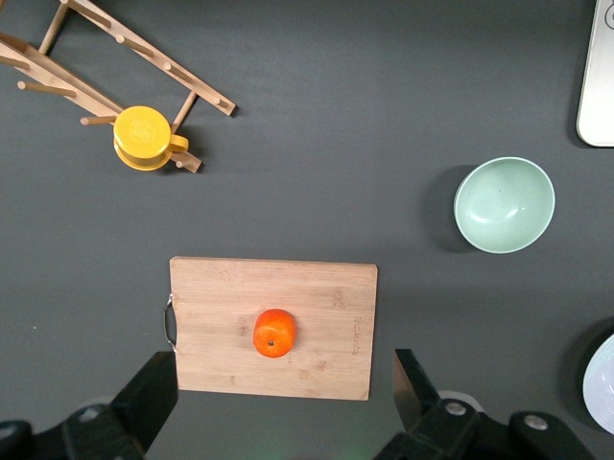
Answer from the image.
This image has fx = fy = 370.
What's the z-distance of the surface at (153, 369) from the camera (inches)?
Roughly 5 inches.
Report the depth value at the surface at (325, 383). Use inches.
Maybe 25 inches.
distance camera the surface at (77, 241)
Use inches.
Its depth is about 24 inches.
